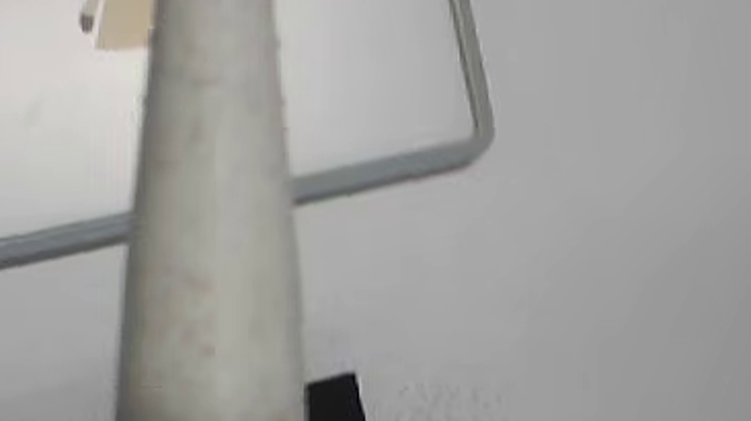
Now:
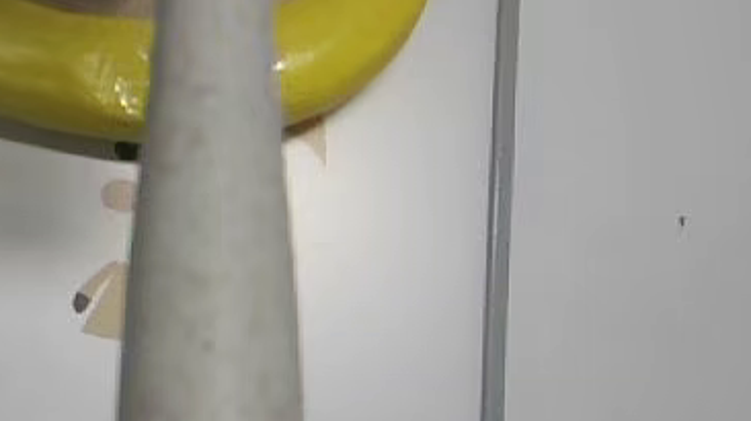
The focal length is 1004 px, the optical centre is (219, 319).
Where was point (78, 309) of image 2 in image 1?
[85, 29]
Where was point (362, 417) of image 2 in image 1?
[356, 63]
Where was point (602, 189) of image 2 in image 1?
out of view
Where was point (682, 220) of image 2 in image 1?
out of view
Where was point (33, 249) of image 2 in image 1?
out of view
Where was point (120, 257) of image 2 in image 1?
out of view
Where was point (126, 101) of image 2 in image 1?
out of view
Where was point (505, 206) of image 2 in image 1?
out of view
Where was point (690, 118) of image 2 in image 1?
out of view
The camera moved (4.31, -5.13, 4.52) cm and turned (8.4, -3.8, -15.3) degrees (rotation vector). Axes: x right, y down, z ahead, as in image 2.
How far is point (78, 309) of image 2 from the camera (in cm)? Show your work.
Same point in image 1: (85, 29)
Lens distortion: small
Corrected for the turn = (85, 29) rotated by (-8.4, 3.8, 15.3) degrees = (214, 167)
Shift in y = 167 − 309 = -142 px
Pixels from centre = 167 − 319 = -152 px
Depth = (focal length × move down − pixels from centre × move ahead) ÷ shift = (1004 × (-5.13) − (-152) × 4.52) ÷ (-142) = (-5150.52 − (-687.04)) ÷ (-142) = -4463.48 ÷ (-142) = 31.4 cm
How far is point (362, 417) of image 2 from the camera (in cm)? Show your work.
Same point in image 1: (356, 63)
Lens distortion: small
Corrected for the turn = (356, 63) rotated by (-8.4, 3.8, 15.3) degrees = (463, 264)
Shift in y = 264 − 417 = -153 px
Pixels from centre = 264 − 319 = -55 px
Depth = (focal length × move down − pixels from centre × move ahead) ÷ shift = (1004 × (-5.13) − (-55) × 4.52) ÷ (-153) = (-5150.52 − (-248.6)) ÷ (-153) = -4901.92 ÷ (-153) = 32.0 cm
